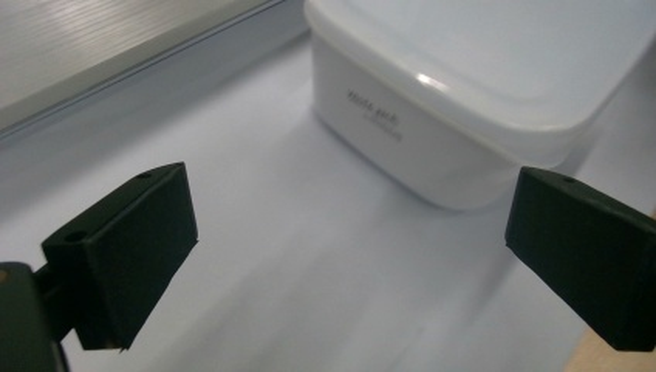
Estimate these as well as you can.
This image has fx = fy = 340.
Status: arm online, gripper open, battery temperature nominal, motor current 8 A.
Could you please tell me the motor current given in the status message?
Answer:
8 A
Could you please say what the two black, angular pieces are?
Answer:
They appear to be the jaws of the gripper.
What's the z-distance of the point at (31, 213) from the camera? Answer in cm.
Answer:
It's 14.2 cm away.
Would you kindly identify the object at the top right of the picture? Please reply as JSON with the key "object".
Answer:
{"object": "container"}
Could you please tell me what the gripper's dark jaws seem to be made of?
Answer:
Probably black plastic
